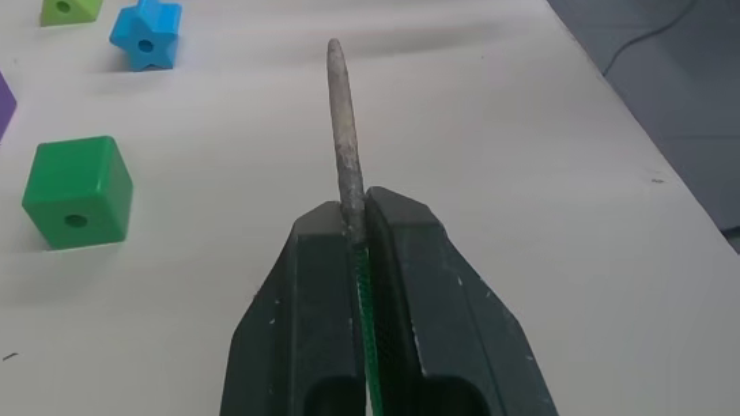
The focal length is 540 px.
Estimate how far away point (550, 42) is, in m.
0.276
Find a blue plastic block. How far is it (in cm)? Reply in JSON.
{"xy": [146, 29], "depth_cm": 26.2}
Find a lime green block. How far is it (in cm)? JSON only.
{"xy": [79, 186], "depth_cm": 18.6}
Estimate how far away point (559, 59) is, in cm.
26.6
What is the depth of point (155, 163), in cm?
23.0
